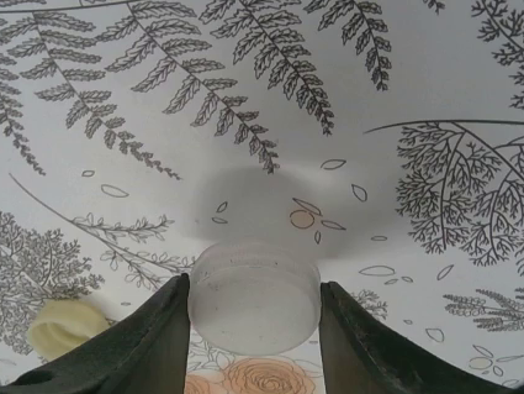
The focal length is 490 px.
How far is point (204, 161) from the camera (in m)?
0.14
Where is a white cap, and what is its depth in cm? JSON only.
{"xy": [257, 294], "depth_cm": 13.3}
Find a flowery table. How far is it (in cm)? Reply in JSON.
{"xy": [458, 43], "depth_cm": 11.0}
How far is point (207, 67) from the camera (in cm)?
12.1
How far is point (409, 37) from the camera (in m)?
0.11
